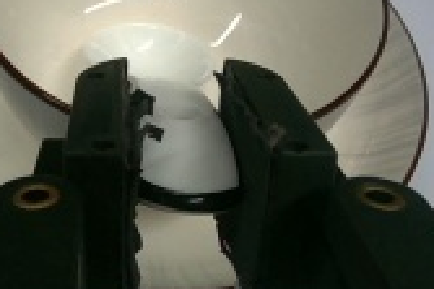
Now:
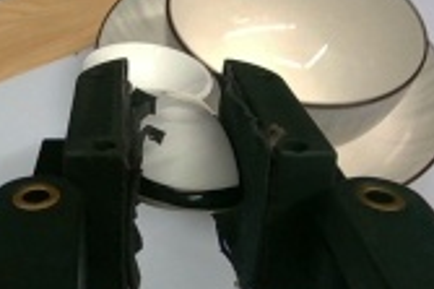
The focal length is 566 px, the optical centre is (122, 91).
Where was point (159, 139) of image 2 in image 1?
moved
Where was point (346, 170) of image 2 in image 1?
hidden
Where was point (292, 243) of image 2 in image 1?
on the gripper
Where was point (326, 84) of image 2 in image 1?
hidden
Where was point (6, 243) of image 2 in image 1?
on the gripper
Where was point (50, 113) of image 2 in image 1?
out of view
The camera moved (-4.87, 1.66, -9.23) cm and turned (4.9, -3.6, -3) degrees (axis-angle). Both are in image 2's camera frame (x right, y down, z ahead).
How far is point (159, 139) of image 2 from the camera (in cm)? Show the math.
Same point in image 1: it moved, so can't triangulate
Estimated depth ~ 10.2 cm
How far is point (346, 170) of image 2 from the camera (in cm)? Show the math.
Same point in image 1: hidden, so can't triangulate
Estimated depth ~ 26.6 cm
